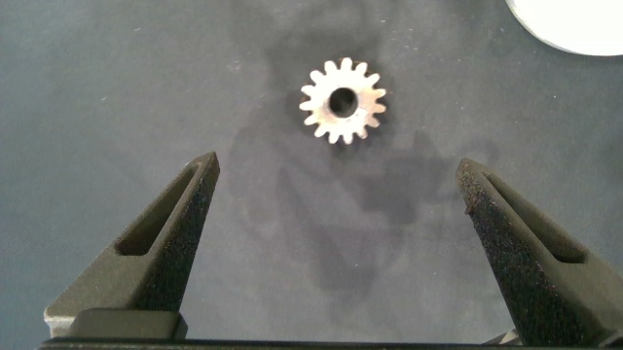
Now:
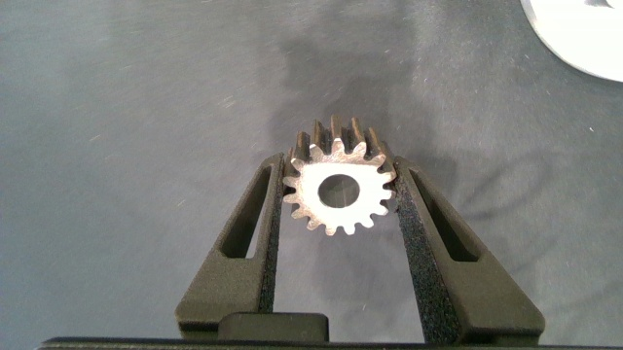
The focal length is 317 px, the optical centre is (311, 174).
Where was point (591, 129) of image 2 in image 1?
[555, 97]
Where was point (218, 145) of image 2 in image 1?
[226, 106]
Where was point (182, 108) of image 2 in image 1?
[193, 70]
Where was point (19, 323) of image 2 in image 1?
[18, 288]
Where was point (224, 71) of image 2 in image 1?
[234, 35]
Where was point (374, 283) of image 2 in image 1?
[366, 241]
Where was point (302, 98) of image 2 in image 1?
[305, 63]
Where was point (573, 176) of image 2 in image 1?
[541, 139]
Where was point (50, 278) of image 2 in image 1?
[52, 241]
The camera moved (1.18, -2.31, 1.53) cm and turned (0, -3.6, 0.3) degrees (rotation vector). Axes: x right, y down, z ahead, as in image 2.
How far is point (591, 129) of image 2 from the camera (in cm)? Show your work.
Match in image 1: (555, 97)
Lens distortion: small
Without the rotation = (555, 97) rotated by (0, 3.6, -0.3) degrees = (588, 92)
Disparity in y = 92 - 129 = -37 px
Pixels from centre = 92 - 174 = -82 px
Depth = (focal length * move down - pixels from centre * move ahead) / disparity = (317 * (-2.31) - (-82) * 1.53) / (-37) = (-732.27 - (-125.46)) / (-37) = -606.81 / (-37) = 16.4 cm
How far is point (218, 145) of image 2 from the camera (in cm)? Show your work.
Match in image 1: (226, 106)
Lens distortion: small
Without the rotation = (226, 106) rotated by (0, 3.6, -0.3) degrees = (247, 107)
Disparity in y = 107 - 145 = -38 px
Pixels from centre = 107 - 174 = -67 px
Depth = (focal length * move down - pixels from centre * move ahead) / disparity = (317 * (-2.31) - (-67) * 1.53) / (-38) = (-732.27 - (-102.51)) / (-38) = -629.76 / (-38) = 16.6 cm
